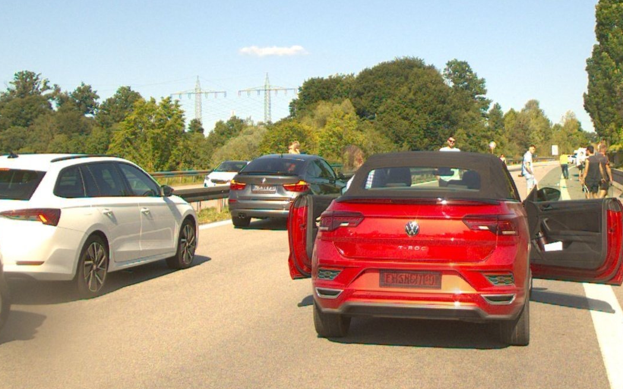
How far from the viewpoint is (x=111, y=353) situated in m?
7.60

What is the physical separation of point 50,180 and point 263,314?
8.49 feet

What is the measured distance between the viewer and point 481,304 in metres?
7.24

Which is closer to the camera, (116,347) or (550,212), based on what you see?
(116,347)

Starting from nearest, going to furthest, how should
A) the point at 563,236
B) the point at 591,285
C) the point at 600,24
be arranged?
1. the point at 563,236
2. the point at 591,285
3. the point at 600,24

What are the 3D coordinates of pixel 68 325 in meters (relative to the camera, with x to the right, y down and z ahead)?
(-2.15, 1.10, 8.73)

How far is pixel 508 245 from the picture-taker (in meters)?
7.22

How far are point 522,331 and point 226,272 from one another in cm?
564

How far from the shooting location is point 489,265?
7.17 meters

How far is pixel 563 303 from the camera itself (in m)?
9.83

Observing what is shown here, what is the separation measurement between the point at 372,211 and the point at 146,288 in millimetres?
4367

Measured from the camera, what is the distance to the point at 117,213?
35.5 feet

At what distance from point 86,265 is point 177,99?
67.5m

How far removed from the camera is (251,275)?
39.9 feet

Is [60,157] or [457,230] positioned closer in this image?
[457,230]

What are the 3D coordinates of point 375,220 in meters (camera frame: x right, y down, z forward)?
(0.49, 0.19, 7.40)

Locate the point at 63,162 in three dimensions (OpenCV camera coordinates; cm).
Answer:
(-260, -33, 1028)

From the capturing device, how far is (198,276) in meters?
12.0

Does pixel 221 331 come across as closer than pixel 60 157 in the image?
Yes

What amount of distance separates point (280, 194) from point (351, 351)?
11.7 meters

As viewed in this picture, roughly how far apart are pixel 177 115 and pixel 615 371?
71193 millimetres

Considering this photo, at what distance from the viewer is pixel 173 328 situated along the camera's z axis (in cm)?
850

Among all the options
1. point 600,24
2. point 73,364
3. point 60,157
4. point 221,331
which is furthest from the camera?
point 600,24
